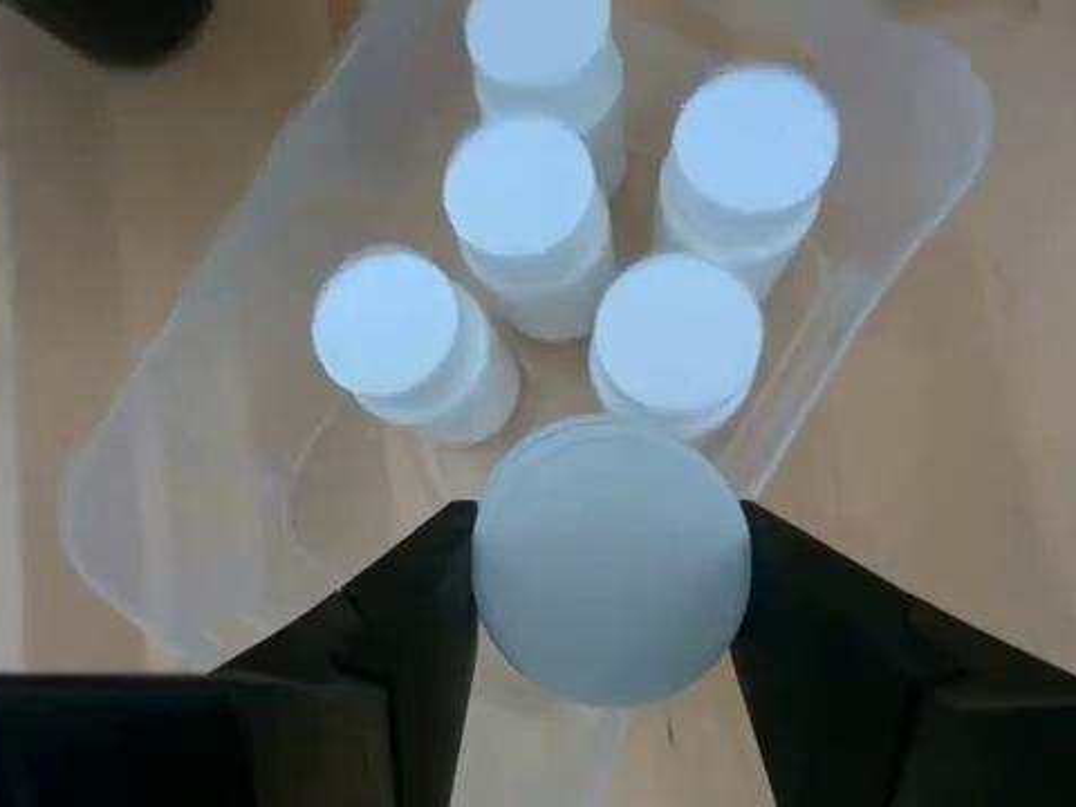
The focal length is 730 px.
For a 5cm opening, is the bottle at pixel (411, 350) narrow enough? yes
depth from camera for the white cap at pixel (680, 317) The depth is 15.7cm.
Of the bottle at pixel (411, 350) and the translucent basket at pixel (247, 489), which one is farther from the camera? The translucent basket, I'd say.
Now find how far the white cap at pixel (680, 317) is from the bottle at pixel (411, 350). 6.1cm
